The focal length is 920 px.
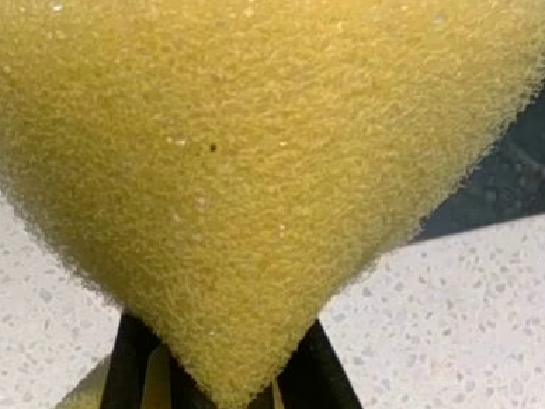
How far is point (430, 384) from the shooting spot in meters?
0.362

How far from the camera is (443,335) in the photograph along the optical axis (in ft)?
1.228

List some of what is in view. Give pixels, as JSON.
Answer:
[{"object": "yellow sponge", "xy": [242, 107]}]

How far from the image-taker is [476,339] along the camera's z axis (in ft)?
1.232

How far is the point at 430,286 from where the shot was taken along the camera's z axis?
38.6cm
